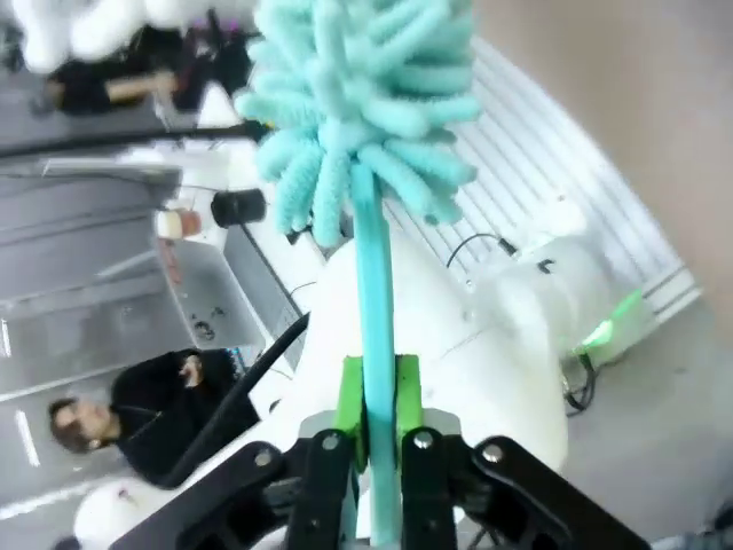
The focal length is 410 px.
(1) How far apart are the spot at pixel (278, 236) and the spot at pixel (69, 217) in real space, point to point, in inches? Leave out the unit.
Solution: 121.5
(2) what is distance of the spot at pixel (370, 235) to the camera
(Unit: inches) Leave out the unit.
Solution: 4.4
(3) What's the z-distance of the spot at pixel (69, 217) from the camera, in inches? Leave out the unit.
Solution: 112.0
